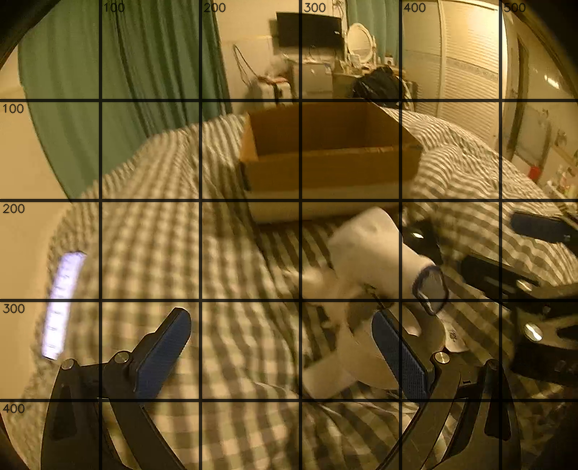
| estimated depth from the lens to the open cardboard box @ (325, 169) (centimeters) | 22.0 |
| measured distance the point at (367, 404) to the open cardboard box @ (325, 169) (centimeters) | 22.6 |
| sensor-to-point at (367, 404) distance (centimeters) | 13.6 |
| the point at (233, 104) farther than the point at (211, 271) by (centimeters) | 168.2 |
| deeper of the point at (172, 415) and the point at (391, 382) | point at (391, 382) |
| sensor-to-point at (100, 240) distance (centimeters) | 16.0 |
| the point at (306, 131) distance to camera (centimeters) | 35.5 |
